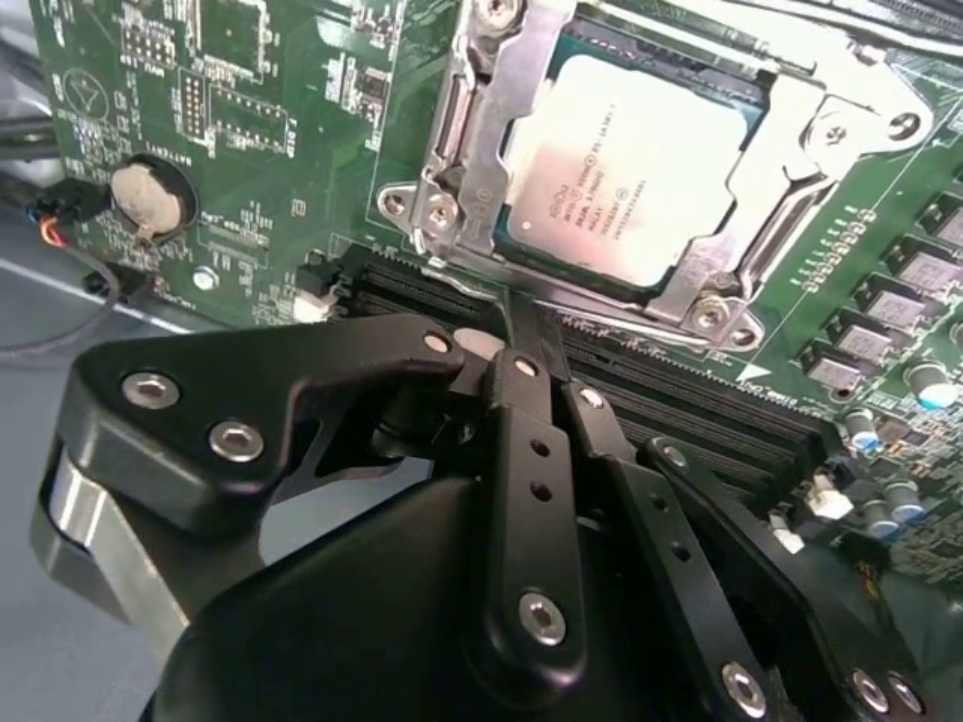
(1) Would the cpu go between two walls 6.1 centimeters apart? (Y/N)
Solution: Y.
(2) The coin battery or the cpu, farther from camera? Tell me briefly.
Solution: My answer is the coin battery.
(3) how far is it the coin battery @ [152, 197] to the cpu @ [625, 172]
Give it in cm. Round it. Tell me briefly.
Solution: Estimated: 12 centimeters.
